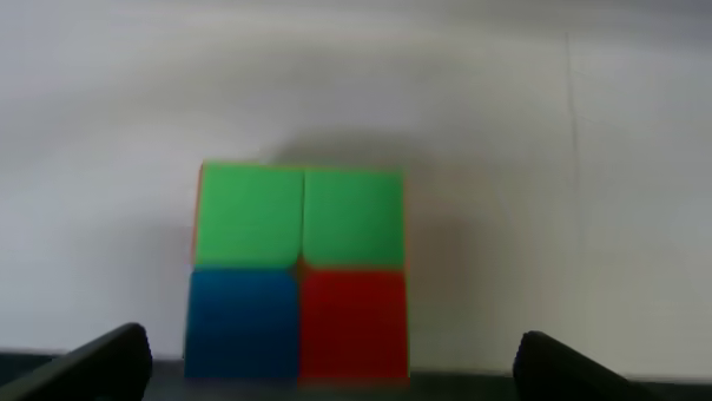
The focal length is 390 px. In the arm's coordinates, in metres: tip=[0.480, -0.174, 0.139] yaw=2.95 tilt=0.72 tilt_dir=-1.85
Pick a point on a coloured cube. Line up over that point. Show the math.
Coloured cube: pixel (297, 274)
Going straight down, the gripper lands at: (334, 334)
Error right in the image ~ -0.010 m
Error up in the image ~ 0.013 m
Image right, in the arm's axes = (cos(yaw), sin(yaw)) = (cos(2.95), sin(2.95)) = (-0.982, 0.190)
Image up, in the arm's axes = (-sin(yaw), cos(yaw)) = (-0.190, -0.982)
Move = error right * image right + error up * image up = -0.010 * (-0.982, 0.190) + 0.013 * (-0.190, -0.982) = (0.007, -0.015) m
Goal = tip + move = (0.480, -0.174) + (0.007, -0.015) = (0.487, -0.189) m
Length of the move = sqrt(0.007**2 + (-0.015)**2) = 0.017 m
Lined up before the move (within 0.02 m)? 0.017 < 0.02, so yes
